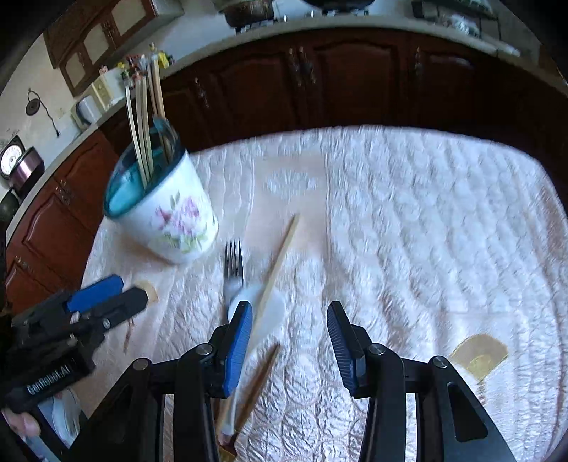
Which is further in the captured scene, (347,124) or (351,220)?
(347,124)

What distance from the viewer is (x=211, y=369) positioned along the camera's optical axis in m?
0.068

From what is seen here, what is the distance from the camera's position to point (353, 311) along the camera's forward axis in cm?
17.8

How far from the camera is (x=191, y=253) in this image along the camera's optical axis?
0.252 metres

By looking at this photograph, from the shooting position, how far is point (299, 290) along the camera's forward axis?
20.3 cm

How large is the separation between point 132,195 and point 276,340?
0.250m

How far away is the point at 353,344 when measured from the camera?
0.271 ft

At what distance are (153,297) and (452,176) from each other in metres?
0.407

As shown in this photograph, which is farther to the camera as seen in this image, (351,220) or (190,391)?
(351,220)

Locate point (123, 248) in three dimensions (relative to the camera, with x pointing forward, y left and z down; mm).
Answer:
(307, 285, -8)

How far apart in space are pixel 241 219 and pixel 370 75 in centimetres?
73.1

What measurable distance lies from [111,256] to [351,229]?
0.400m

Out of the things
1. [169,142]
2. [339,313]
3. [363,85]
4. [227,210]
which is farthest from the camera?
[363,85]

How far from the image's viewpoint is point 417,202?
21.6 centimetres

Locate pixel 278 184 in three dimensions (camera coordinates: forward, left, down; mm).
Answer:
(273, 9, -88)

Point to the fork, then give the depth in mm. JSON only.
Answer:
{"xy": [234, 267], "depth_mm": 235}

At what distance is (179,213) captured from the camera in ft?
0.668

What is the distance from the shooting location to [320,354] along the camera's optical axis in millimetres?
165
